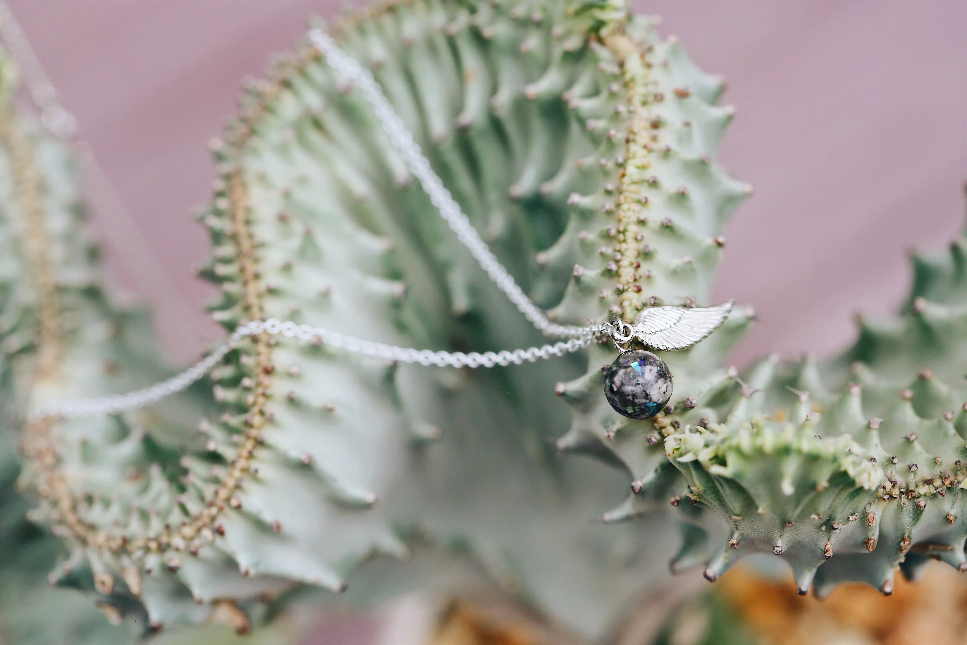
the angel wing charm at (678,325) - width: 0.3 inches
Euclidean distance the angel wing charm at (678,325) to the round glass bead pendant at (637,384): 0.5 inches
the round glass bead pendant at (637,384) width estimate: 0.4 inches
